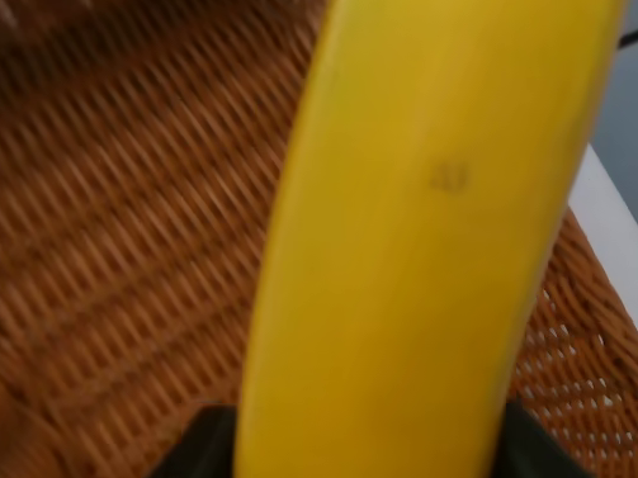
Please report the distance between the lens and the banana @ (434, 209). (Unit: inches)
2.9

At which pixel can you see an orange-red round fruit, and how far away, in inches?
not in the image

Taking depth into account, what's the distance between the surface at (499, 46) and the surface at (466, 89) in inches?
0.2

